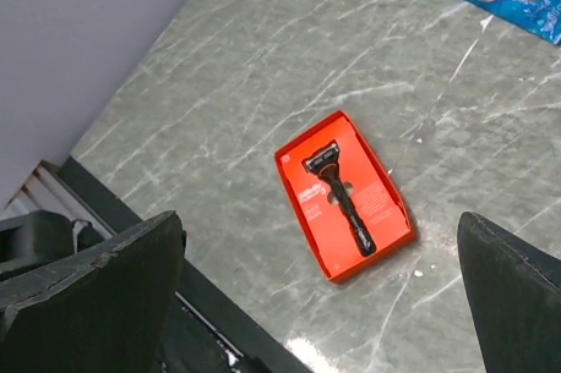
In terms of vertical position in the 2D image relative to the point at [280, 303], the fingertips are further up.
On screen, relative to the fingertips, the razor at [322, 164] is higher.
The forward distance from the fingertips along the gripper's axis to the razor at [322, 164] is 261 millimeters.
